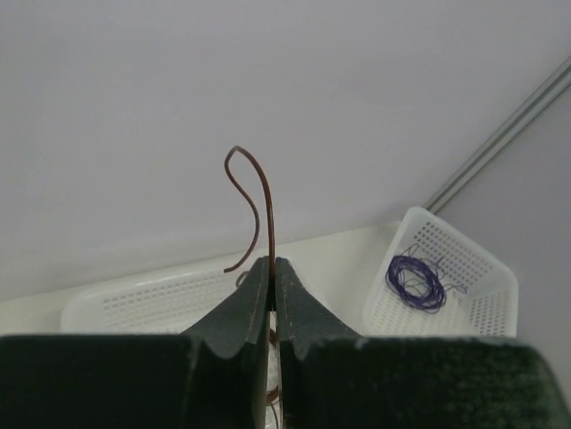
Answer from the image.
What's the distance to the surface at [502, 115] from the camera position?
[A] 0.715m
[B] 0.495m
A
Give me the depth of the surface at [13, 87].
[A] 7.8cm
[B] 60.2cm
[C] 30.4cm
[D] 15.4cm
C
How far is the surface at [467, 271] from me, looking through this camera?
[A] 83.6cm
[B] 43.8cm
A
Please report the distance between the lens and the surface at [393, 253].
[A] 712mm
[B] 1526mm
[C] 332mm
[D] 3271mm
A
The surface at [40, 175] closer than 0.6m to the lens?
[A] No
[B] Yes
B
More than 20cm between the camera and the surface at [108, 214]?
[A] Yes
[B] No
A
